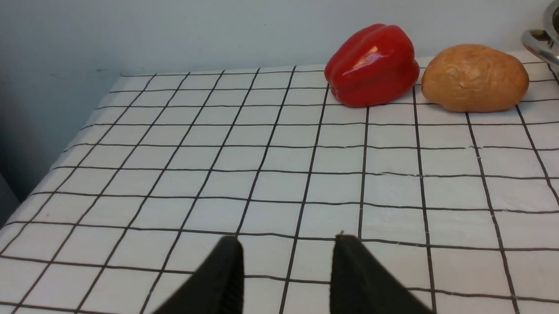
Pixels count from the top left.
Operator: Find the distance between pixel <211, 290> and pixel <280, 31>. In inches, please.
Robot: 19.6 inches
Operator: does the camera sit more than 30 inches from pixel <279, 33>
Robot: nope
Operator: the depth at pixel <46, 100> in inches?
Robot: 25.5 inches
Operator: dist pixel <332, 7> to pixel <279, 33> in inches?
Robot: 2.8 inches
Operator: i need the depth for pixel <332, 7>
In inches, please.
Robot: 20.6 inches
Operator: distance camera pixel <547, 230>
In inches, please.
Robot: 12.2 inches
